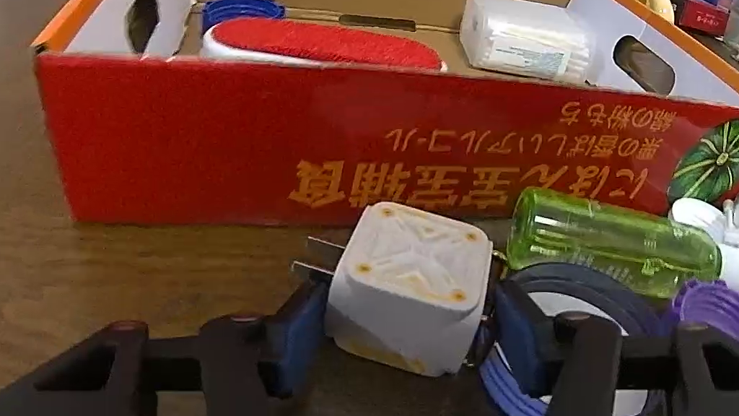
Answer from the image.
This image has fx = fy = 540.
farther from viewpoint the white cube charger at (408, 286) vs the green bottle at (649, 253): green bottle
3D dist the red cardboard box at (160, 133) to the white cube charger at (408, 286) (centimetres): 9.0
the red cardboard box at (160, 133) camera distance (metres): 0.156
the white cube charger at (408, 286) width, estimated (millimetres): 40
